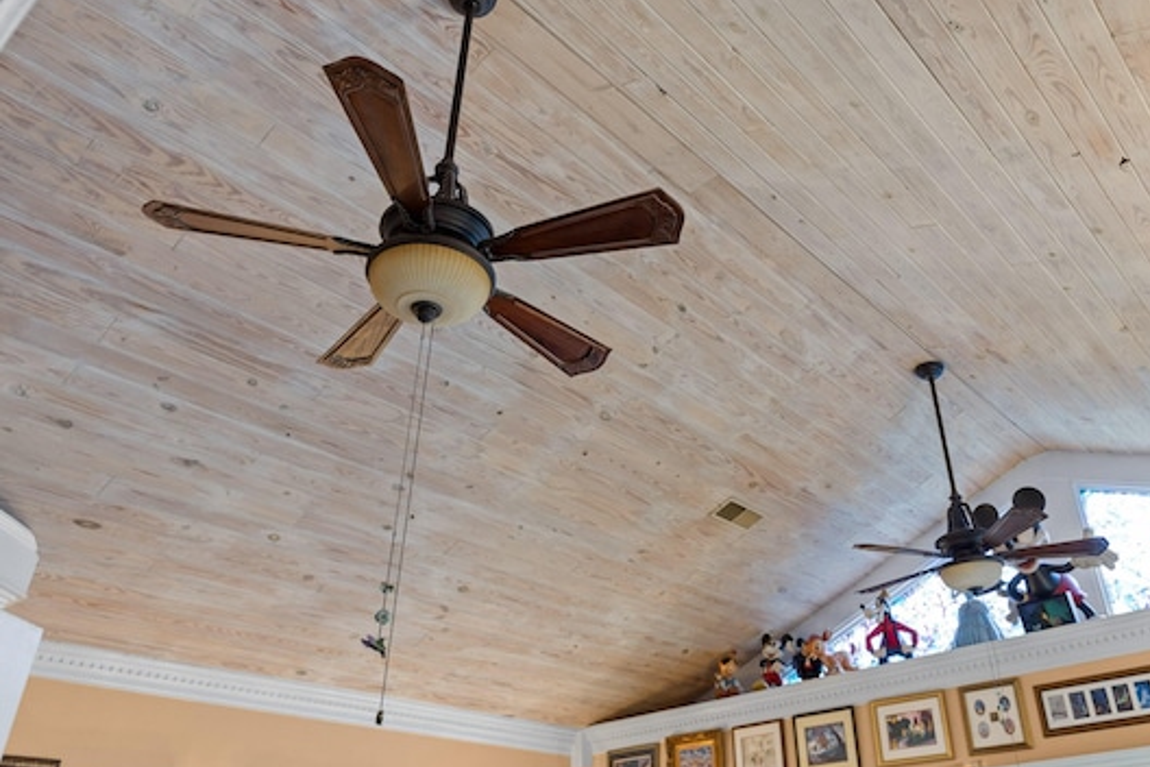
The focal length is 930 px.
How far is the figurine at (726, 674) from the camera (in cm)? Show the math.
Endpoints: (726, 652), (732, 696)
Actual size ≈ 27.2 cm
Apparent size = √((732 - 726)² + (696 - 652)²) = 44 px
Depth = focal length · actual size / apparent size = 930 · 27.2 / 44 = 574.9 cm
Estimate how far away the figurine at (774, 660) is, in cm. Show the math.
Endpoints: (771, 633), (764, 686)
Actual size ≈ 32.6 cm
Apparent size = √((771 - 764)² + (686 - 633)²) = 53 px
Depth = focal length · actual size / apparent size = 930 · 32.6 / 53 = 572.0 cm
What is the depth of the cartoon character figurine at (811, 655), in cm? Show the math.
Endpoints: (811, 635), (811, 679)
Actual size ≈ 26.3 cm
Apparent size = 679 - 635 = 44 px
Depth = focal length · actual size / apparent size = 930 · 26.3 / 44 = 555.9 cm
